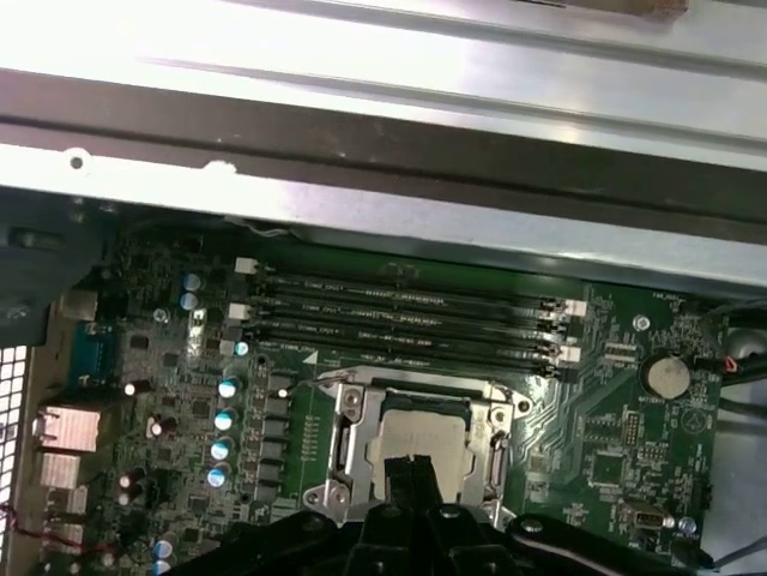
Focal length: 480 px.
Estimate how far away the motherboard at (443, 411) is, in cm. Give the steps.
Physical size ≈ 30.1 cm
Edge pixels: (61, 399), (714, 421)
Size in pixels = √((714 − 61)² + (421 − 399)²) = 653 px
Distance from the camera = focal length × physical size / size in pixels = 480 × 30.1 / 653 = 22.1 cm
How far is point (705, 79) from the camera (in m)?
0.254
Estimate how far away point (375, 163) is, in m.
0.075
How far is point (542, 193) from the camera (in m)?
0.077
